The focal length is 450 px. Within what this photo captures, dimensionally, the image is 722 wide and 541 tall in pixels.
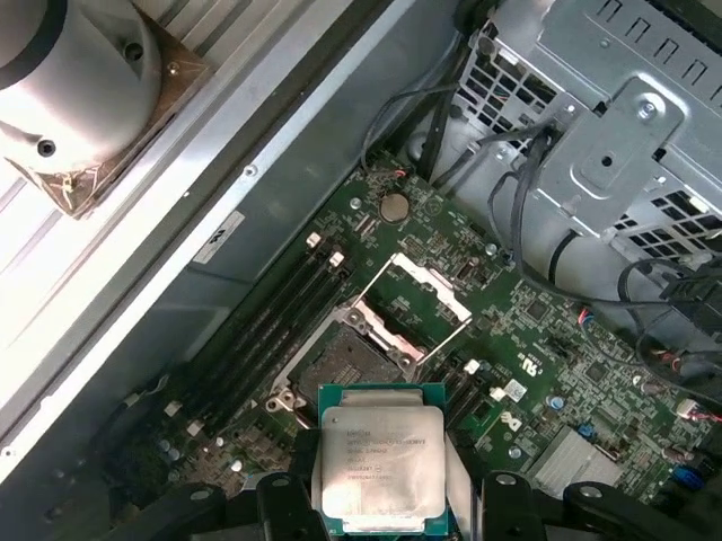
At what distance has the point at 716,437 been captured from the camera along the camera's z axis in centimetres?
30.0

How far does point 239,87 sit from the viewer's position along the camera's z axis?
351mm

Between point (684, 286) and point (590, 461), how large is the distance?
0.422 ft

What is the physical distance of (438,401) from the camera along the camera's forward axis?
166 mm

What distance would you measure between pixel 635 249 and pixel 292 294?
9.90 inches

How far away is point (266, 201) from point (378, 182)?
11.5cm

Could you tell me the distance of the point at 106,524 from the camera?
255 millimetres

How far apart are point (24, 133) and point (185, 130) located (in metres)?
0.106

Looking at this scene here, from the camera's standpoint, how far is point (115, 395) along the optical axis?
24.7cm

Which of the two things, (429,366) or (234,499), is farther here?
(429,366)

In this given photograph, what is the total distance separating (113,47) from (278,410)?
0.271 metres

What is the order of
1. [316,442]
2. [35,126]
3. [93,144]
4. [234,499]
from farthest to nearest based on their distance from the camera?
[93,144]
[35,126]
[316,442]
[234,499]

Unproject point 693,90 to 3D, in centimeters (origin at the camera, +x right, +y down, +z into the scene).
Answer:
(17.9, -9.9, 23.7)

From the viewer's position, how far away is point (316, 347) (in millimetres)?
311

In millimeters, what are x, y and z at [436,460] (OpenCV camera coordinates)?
(27, 64, 155)

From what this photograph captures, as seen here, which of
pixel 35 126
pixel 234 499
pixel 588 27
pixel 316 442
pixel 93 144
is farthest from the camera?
pixel 93 144

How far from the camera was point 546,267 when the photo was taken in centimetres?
32.6

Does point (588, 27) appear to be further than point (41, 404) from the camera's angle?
Yes

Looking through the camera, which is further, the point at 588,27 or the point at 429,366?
the point at 429,366

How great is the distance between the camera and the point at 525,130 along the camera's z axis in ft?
0.968

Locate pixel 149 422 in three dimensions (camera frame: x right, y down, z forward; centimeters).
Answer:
(-14.6, 10.3, 31.1)

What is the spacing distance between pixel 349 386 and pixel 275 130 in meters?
0.100

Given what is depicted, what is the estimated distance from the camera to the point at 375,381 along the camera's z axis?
1.008 ft
